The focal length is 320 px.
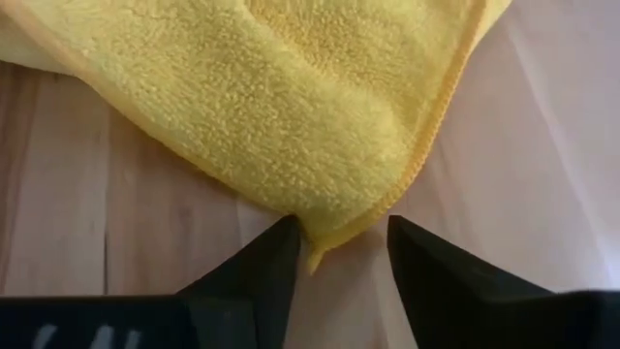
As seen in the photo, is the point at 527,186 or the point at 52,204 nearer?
the point at 52,204

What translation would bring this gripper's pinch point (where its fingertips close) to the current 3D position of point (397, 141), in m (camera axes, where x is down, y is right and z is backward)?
(-0.031, 0.018, -0.001)

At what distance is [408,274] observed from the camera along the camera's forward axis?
87mm

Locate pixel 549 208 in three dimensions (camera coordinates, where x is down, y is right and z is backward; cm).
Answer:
(1.2, 8.5, -11.3)

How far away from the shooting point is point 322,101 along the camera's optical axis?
11.1 centimetres

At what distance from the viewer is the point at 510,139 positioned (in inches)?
4.67

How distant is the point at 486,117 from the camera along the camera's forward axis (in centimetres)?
11.9

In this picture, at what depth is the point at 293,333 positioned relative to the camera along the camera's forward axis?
92 mm

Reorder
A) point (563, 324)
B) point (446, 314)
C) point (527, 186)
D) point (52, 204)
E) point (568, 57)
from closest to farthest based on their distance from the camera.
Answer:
point (563, 324) < point (446, 314) < point (52, 204) < point (527, 186) < point (568, 57)

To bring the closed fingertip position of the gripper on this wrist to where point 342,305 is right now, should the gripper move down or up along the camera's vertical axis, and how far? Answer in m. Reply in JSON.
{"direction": "down", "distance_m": 0.021}

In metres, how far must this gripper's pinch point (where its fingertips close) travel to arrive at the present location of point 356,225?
0.010

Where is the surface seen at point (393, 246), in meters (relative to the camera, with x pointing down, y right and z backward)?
(0.022, 0.024, -0.097)

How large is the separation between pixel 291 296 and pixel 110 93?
0.088 m

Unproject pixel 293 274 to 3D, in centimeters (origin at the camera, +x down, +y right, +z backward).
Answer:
(3.0, -0.7, -9.4)

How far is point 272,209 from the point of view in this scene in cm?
10.4

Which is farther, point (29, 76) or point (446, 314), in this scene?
point (29, 76)

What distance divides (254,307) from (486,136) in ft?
0.341

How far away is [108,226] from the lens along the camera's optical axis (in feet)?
0.295

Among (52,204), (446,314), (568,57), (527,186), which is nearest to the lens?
(446,314)

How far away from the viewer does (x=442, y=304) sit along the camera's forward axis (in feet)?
0.228

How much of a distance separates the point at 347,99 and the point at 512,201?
7.0 cm

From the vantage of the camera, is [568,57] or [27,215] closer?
[27,215]

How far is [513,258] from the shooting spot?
10.6 cm

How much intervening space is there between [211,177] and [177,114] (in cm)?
2.5

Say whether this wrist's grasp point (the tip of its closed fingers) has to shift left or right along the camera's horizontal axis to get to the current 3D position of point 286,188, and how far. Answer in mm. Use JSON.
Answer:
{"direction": "left", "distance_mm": 20}

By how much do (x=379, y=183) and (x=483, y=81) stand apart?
6.5 centimetres

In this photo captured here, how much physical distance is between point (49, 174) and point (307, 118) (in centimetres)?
8.0
